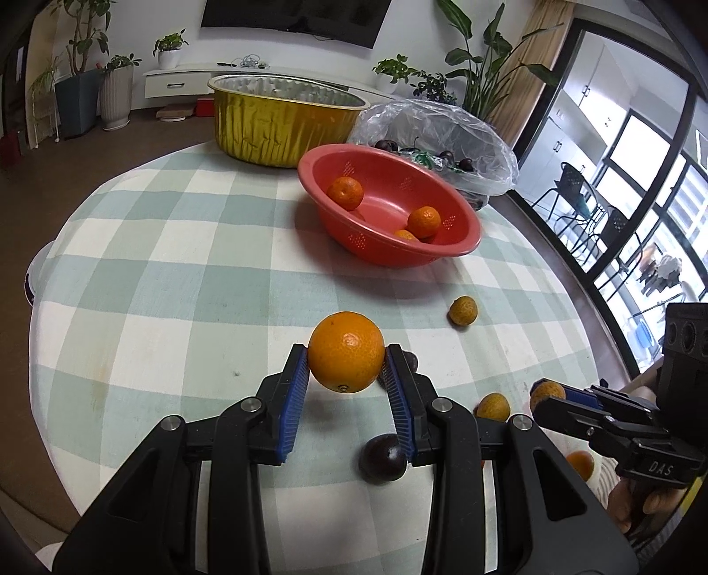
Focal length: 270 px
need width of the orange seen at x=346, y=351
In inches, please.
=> 1.3 in
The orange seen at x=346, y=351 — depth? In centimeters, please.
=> 10.8 cm
